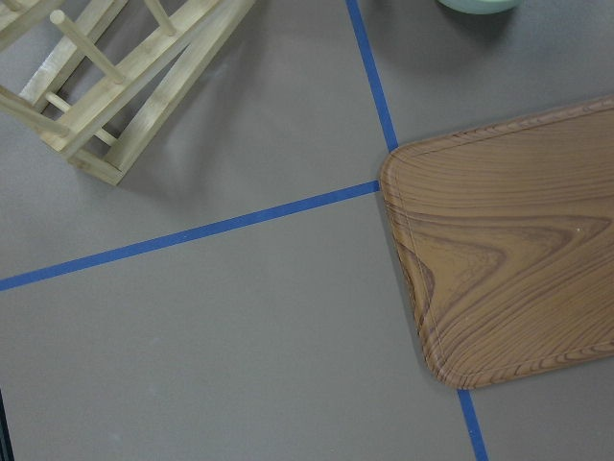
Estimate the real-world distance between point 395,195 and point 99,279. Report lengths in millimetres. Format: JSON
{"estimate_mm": 278}
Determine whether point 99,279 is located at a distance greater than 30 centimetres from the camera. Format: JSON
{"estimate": true}
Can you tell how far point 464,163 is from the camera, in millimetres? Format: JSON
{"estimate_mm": 391}
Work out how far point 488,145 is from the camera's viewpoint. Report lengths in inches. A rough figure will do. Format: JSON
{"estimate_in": 15}
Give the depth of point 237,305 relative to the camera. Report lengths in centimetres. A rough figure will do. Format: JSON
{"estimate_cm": 40}
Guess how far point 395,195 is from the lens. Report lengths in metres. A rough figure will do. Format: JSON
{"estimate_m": 0.39}
